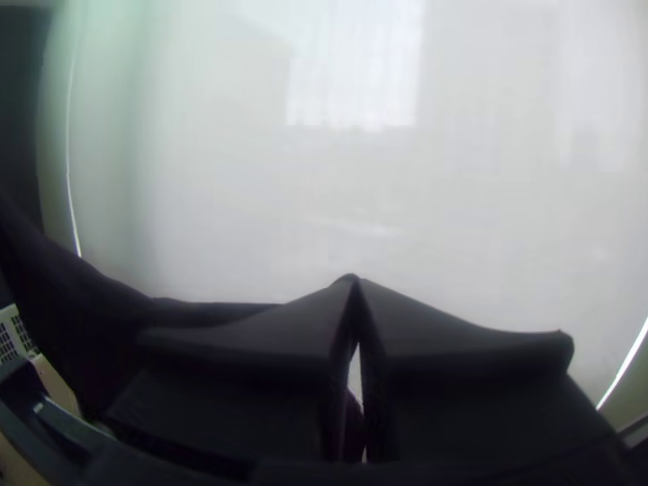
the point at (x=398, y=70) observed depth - 0.44m.
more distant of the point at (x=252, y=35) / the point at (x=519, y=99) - The point at (x=252, y=35).
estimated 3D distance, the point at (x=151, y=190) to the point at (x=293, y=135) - 0.43m.
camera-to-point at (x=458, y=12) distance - 0.37m.
